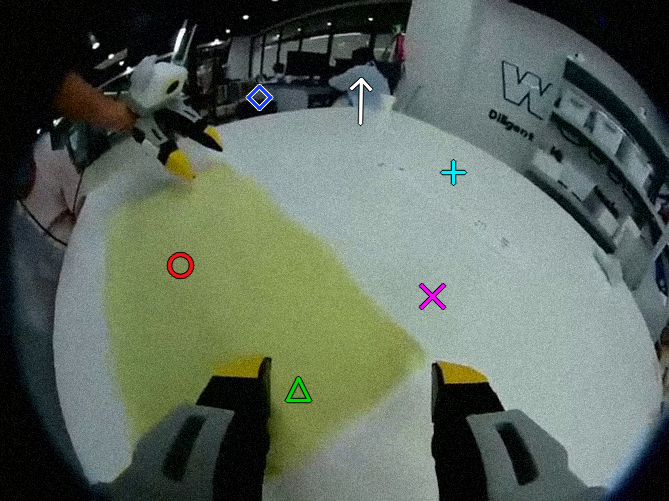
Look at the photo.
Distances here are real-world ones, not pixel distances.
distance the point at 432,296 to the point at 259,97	292.3cm
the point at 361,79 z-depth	144.5cm
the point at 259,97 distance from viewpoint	198.0cm
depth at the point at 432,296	18.0cm
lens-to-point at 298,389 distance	11.6cm
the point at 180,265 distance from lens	16.3cm
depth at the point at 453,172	38.6cm
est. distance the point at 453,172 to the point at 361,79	175.9cm
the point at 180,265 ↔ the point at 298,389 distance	15.2cm
